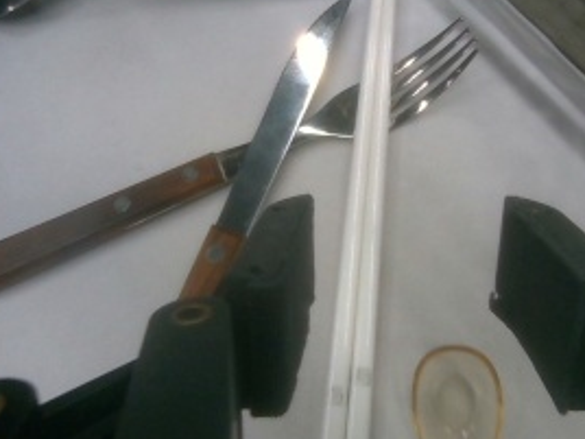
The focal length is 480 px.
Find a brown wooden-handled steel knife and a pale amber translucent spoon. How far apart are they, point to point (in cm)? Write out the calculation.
Brown wooden-handled steel knife: at (267, 156), depth ≈ 17.6 cm
Pale amber translucent spoon: at (457, 400), depth ≈ 15.2 cm
Difference across the image ≈ 10.4 cm
Depth difference = 17.6 - 15.2 = 2.4 cm
Straight-line distance = sqrt(difference across the image^2 + depth difference^2) = sqrt(10.4^2 + 2.4^2) = 10.7 cm
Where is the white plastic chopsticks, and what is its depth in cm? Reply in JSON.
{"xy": [365, 210], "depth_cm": 17.4}
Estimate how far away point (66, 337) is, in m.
0.168
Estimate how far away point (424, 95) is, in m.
0.183
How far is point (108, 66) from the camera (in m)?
0.202
